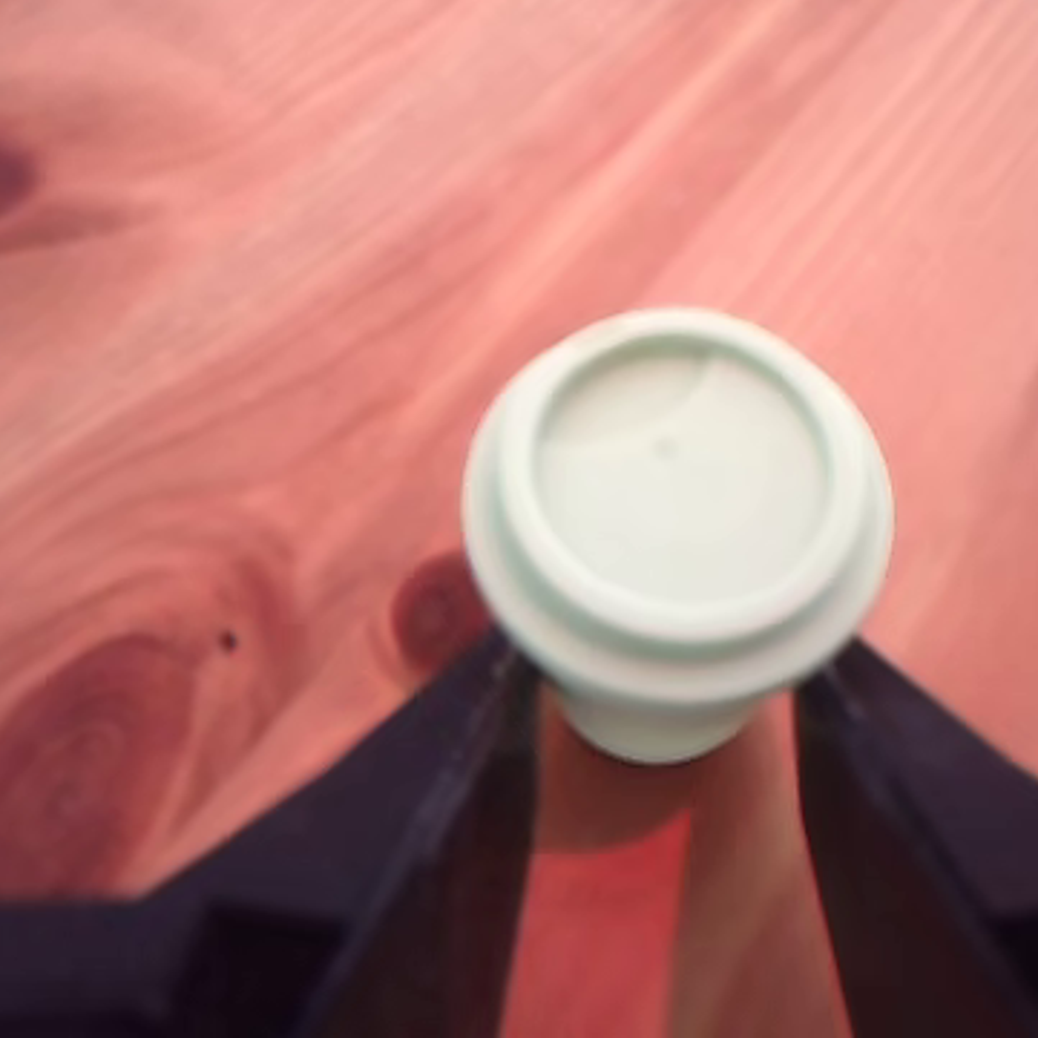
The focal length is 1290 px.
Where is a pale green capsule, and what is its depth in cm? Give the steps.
Pixel: (677, 516)
Edges: (550, 350), (799, 682)
Span in pixels = √((799 − 550)² + (682 − 350)²) = 415 px
Real span ≈ 3.5 cm
Depth = focal length × real span ÷ span in pixels = 1290 × 3.5 ÷ 415 = 10.9 cm
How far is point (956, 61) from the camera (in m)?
0.195
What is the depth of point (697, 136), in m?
0.182
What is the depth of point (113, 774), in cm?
13.0
